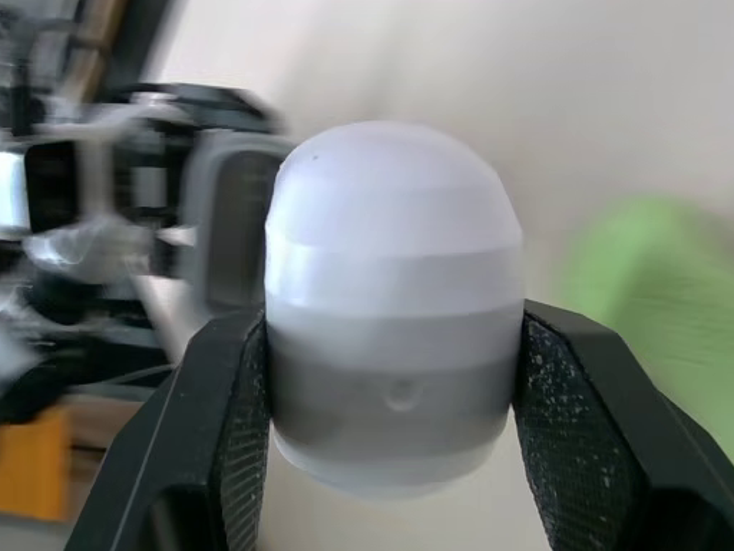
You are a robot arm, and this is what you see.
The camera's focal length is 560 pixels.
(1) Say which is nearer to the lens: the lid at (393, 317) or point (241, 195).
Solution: the lid at (393, 317)
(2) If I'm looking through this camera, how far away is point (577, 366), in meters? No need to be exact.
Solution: About 0.07 meters.
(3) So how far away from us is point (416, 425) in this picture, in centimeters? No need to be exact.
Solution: About 8 centimeters from the camera.
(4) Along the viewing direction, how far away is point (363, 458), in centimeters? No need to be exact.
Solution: Roughly 9 centimeters.
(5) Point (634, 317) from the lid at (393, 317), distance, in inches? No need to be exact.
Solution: Just about 4 inches.
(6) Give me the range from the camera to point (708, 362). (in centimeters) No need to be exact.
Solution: The camera is 13 centimeters from point (708, 362).
